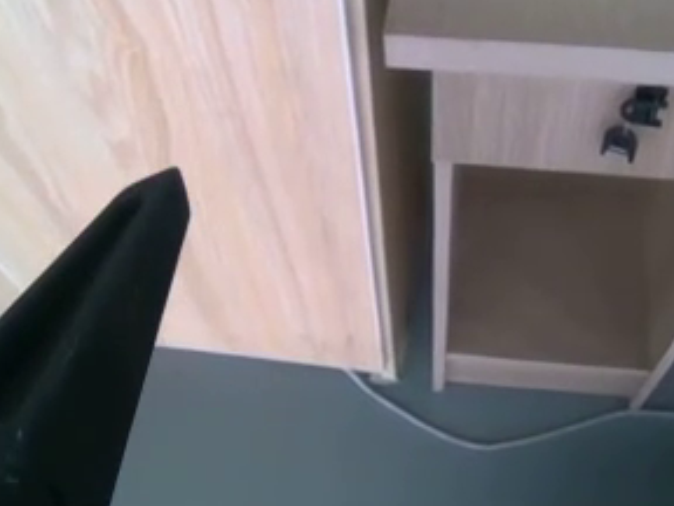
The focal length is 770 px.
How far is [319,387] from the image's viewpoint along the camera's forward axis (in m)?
1.133

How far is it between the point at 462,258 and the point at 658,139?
1.746 feet

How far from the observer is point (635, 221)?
1064 mm

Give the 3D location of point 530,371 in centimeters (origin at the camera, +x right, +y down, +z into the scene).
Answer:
(25.7, 15.6, 101.6)

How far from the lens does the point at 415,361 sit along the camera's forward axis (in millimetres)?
1138

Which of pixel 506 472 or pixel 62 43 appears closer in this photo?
pixel 62 43

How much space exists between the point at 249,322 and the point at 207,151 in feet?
1.105

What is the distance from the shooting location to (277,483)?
3.506 feet

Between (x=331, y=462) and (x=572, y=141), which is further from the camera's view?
(x=331, y=462)

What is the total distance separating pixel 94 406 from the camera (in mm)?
101

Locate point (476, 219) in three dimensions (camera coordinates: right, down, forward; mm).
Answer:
(199, -47, 1087)

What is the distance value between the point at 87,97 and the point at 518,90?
0.339 metres

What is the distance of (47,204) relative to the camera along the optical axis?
2.608 ft

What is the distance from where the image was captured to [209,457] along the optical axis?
109.6 cm

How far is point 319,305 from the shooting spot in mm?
887

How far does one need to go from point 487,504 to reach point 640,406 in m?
0.246

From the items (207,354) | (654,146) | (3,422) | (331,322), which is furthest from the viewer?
(207,354)

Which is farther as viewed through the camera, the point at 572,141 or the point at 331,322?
the point at 331,322

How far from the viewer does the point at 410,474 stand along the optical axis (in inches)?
41.52

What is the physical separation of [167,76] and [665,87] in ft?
1.168

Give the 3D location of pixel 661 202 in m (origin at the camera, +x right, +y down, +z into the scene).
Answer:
(0.410, -0.063, 0.949)

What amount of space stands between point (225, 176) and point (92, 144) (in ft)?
0.378

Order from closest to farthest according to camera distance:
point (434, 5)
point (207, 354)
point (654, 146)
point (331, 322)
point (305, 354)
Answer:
point (434, 5)
point (654, 146)
point (331, 322)
point (305, 354)
point (207, 354)
